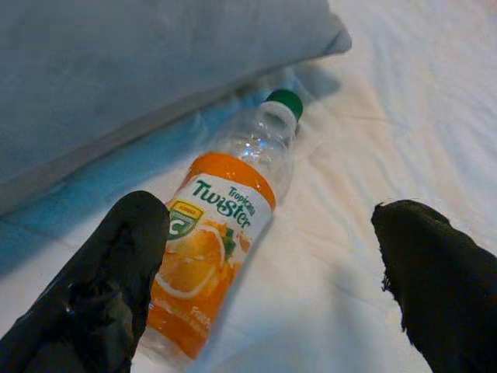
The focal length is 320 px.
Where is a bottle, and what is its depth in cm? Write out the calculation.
Pixel: (221, 207)
Endpoints: (173, 198), (253, 241)
Size in the image = sqrt((253 - 173)^2 + (241 - 198)^2) = 91 px
True size: about 5.1 cm
Depth = focal length * true size / size in the image = 320 * 5.1 / 91 = 17.9 cm
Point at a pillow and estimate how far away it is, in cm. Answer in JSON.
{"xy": [97, 73], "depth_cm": 13.9}
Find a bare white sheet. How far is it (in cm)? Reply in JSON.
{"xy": [399, 120], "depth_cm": 26.5}
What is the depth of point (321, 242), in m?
0.208
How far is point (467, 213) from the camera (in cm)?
22.1
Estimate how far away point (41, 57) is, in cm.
12.6
